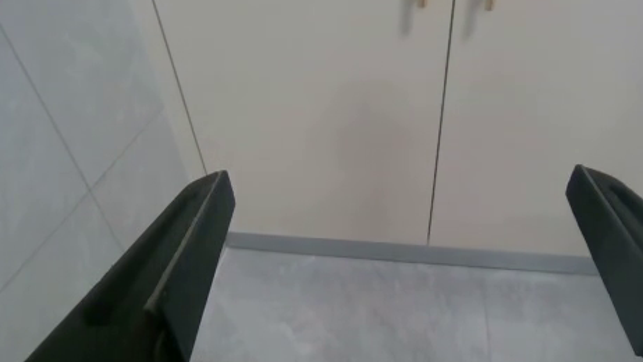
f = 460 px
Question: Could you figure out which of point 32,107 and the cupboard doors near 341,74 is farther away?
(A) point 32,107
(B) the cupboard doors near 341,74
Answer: B

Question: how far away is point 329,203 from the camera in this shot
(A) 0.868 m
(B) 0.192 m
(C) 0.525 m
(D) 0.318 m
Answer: A

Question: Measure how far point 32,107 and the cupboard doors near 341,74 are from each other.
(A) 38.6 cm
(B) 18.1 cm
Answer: A

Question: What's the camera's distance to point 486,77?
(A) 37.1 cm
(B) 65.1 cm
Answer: B

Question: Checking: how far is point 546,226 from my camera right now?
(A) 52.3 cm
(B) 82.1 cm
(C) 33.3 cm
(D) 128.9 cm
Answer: B

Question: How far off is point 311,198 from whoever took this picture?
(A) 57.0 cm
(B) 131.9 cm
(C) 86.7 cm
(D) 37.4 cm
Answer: C

